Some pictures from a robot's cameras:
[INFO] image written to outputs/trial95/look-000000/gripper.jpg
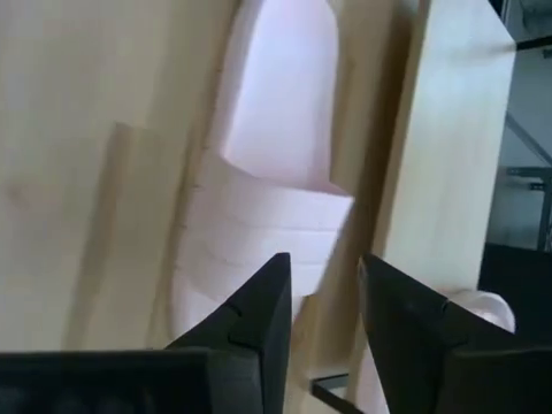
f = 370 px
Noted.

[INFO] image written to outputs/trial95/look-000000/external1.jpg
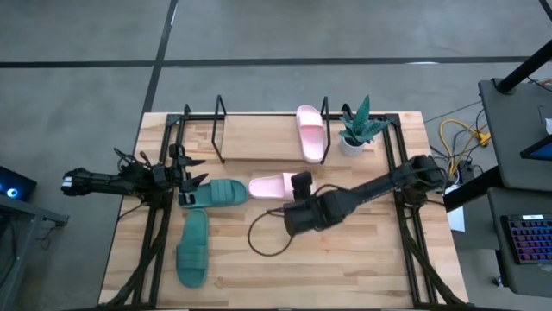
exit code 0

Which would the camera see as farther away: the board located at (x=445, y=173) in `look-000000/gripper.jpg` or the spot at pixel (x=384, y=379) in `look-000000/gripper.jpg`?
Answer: Of the board located at (x=445, y=173) in `look-000000/gripper.jpg` and the spot at pixel (x=384, y=379) in `look-000000/gripper.jpg`, the more distant from the viewpoint is the board located at (x=445, y=173) in `look-000000/gripper.jpg`.
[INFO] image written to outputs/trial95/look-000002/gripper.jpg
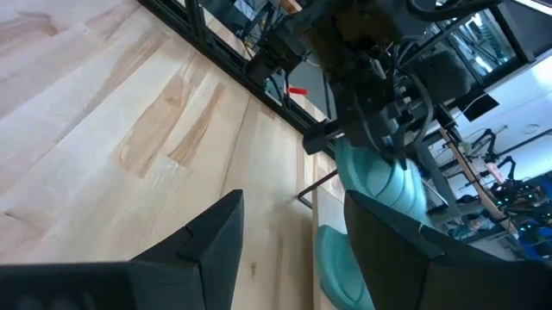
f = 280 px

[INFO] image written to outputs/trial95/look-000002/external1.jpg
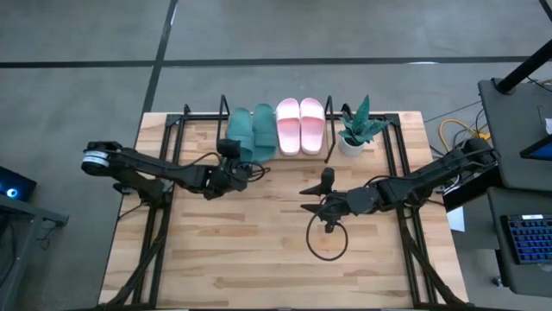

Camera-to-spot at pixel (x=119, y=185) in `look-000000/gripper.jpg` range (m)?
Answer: The camera sees the spot at pixel (x=119, y=185) in `look-000000/gripper.jpg` at a depth of 0.207 metres.
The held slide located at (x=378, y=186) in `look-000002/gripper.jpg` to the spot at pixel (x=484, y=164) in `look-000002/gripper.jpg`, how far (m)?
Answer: Straight-line distance, the held slide located at (x=378, y=186) in `look-000002/gripper.jpg` to the spot at pixel (x=484, y=164) in `look-000002/gripper.jpg`: 3.830 metres.
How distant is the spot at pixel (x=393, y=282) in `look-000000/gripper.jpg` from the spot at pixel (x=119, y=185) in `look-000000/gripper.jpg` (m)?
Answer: Taking depth into account, the spot at pixel (x=119, y=185) in `look-000000/gripper.jpg` and the spot at pixel (x=393, y=282) in `look-000000/gripper.jpg` are 0.167 metres apart.
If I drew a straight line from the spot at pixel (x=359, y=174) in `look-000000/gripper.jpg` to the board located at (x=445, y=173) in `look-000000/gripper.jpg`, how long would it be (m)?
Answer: Going straight from the spot at pixel (x=359, y=174) in `look-000000/gripper.jpg` to the board located at (x=445, y=173) in `look-000000/gripper.jpg` covers 0.084 metres.
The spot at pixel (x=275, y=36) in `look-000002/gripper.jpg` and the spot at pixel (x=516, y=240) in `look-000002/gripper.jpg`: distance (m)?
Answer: The straight-line distance between the spot at pixel (x=275, y=36) in `look-000002/gripper.jpg` and the spot at pixel (x=516, y=240) in `look-000002/gripper.jpg` is 3.763 metres.
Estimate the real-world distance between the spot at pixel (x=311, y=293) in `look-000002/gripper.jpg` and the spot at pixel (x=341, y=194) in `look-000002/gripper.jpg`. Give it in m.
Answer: A string stretched from the spot at pixel (x=311, y=293) in `look-000002/gripper.jpg` to the spot at pixel (x=341, y=194) in `look-000002/gripper.jpg` would measure 0.271 metres.
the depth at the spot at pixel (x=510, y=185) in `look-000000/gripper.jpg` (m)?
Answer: The range from the camera to the spot at pixel (x=510, y=185) in `look-000000/gripper.jpg` is 2.633 metres.
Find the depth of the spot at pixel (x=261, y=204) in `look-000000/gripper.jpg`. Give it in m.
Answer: The distance from the camera to the spot at pixel (x=261, y=204) in `look-000000/gripper.jpg` is 0.194 metres.
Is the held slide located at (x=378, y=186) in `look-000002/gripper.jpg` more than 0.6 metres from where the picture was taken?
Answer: No
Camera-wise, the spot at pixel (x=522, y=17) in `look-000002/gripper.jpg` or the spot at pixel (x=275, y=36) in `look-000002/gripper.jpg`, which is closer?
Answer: Of the spot at pixel (x=522, y=17) in `look-000002/gripper.jpg` and the spot at pixel (x=275, y=36) in `look-000002/gripper.jpg`, the shallower in depth is the spot at pixel (x=275, y=36) in `look-000002/gripper.jpg`.
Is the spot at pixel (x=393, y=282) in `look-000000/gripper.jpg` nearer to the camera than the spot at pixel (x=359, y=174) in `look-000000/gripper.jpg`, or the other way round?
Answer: Of the spot at pixel (x=393, y=282) in `look-000000/gripper.jpg` and the spot at pixel (x=359, y=174) in `look-000000/gripper.jpg`, the one nearer the lens is the spot at pixel (x=393, y=282) in `look-000000/gripper.jpg`.
